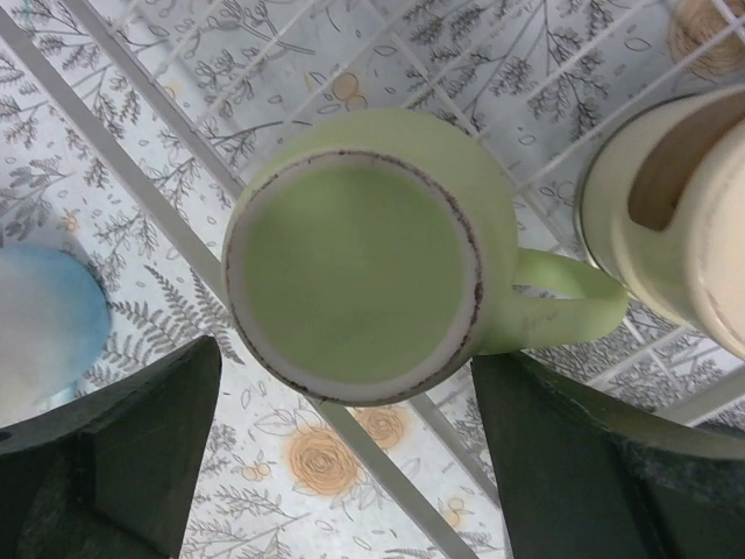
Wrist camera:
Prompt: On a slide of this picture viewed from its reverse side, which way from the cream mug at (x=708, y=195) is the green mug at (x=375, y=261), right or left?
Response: right

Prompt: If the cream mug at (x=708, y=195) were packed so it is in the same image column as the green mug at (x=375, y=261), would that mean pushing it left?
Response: yes

